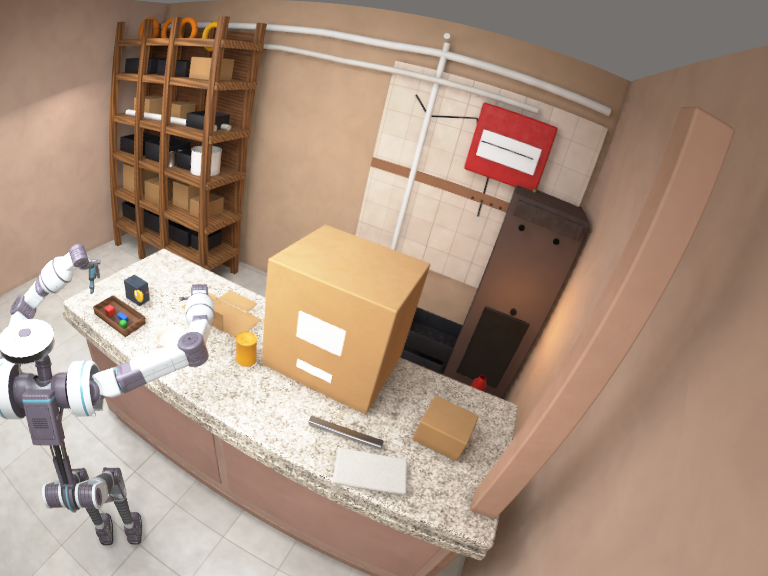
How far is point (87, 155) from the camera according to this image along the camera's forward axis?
3427 millimetres

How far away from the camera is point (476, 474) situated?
1.584 metres

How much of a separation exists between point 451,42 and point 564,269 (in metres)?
2.034

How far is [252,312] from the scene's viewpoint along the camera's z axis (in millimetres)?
2202

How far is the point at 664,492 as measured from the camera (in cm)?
73.4

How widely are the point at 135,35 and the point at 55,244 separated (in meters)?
2.577

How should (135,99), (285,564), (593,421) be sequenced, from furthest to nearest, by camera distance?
(135,99) → (285,564) → (593,421)

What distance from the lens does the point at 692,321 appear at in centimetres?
93.3

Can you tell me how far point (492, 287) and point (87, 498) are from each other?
9.596 feet

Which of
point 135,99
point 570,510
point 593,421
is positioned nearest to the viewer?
point 570,510

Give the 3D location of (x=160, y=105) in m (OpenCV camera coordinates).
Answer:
(-2.409, -1.967, 3.468)

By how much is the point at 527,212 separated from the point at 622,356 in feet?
6.196

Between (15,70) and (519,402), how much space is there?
5.399 meters

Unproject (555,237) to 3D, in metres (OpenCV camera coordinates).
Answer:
(1.242, -0.366, 2.661)

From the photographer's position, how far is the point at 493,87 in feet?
9.143

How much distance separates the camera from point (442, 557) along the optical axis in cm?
156.9

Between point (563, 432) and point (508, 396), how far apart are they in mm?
2352

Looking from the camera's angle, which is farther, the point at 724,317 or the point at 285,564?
the point at 285,564

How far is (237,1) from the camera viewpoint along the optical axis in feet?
10.377

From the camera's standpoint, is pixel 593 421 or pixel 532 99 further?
pixel 532 99

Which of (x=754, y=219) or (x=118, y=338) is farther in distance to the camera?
(x=118, y=338)

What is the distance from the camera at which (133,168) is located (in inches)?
146.27

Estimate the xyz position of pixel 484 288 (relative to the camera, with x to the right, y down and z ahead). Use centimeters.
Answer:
(78.9, 0.4, 303.4)
